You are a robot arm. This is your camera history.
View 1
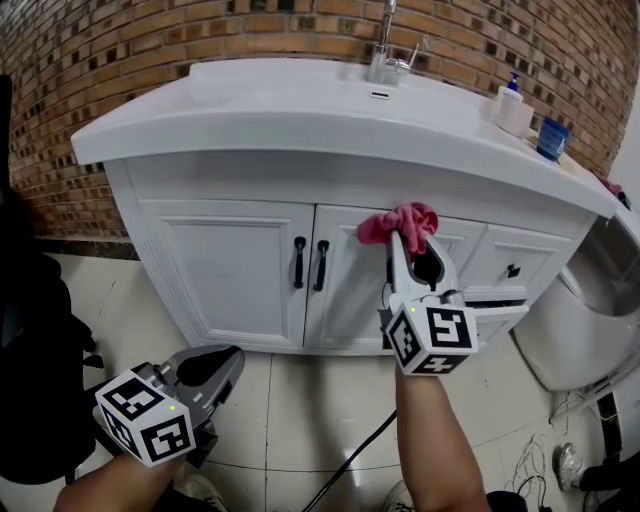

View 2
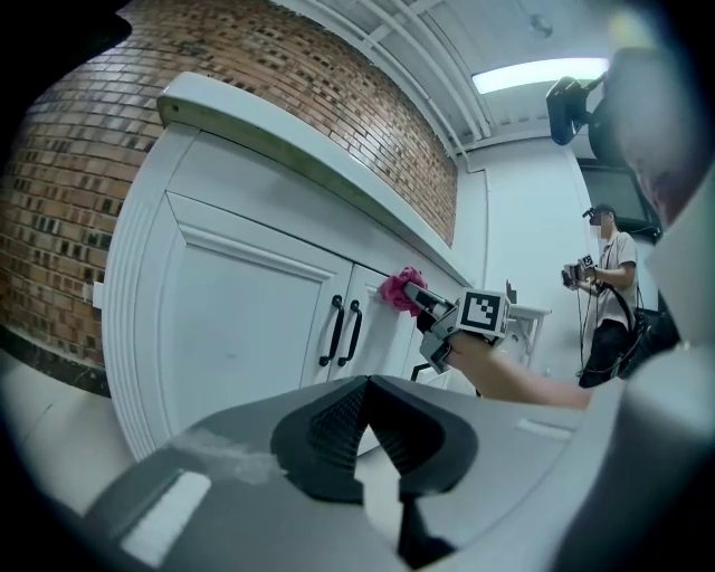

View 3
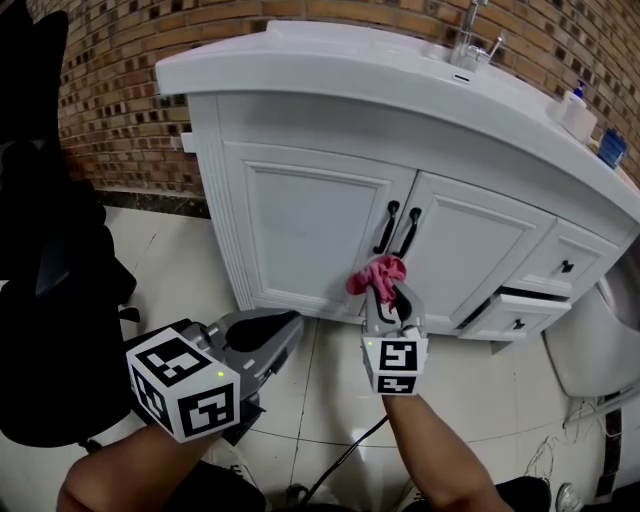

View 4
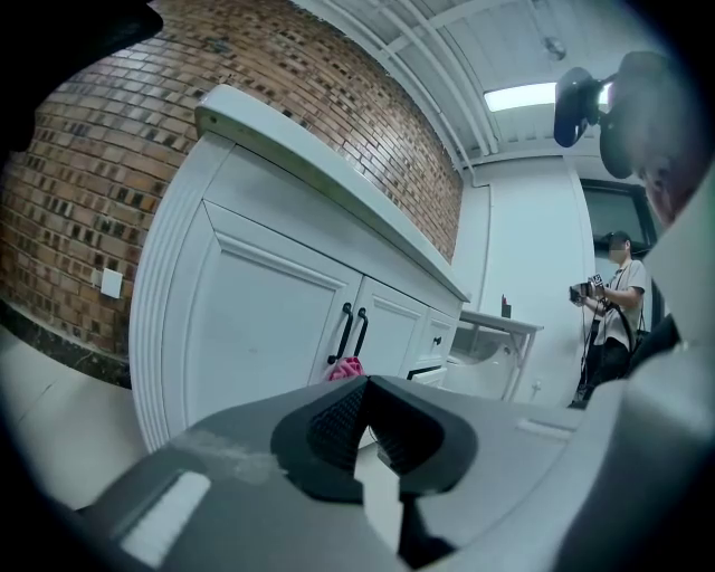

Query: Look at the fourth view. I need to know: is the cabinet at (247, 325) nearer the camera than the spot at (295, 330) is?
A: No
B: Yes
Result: B: Yes
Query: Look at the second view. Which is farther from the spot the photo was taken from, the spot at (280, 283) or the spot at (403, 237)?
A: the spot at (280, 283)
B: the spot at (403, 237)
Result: B: the spot at (403, 237)
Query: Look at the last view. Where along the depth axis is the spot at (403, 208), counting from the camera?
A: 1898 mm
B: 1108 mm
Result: B: 1108 mm
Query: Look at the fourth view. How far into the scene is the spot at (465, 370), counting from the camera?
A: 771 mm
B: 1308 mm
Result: A: 771 mm
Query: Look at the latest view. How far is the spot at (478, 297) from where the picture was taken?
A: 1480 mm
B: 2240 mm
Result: A: 1480 mm
